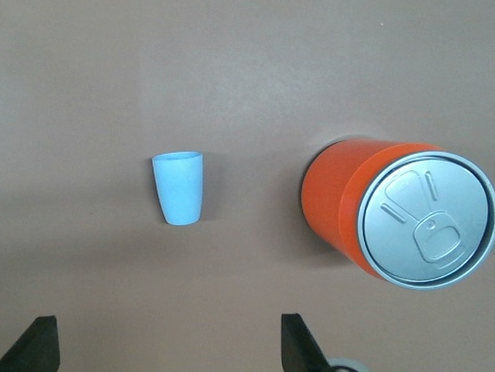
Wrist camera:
1. If the photo were rotated 90 degrees counterclockwise, would the grey pull-tab lid appear above or below the cup?
A: above B: below
A
2. Would a coin placed midway between the grey pull-tab lid and the cup be on the left of the cup in the photo?
A: no B: yes
A
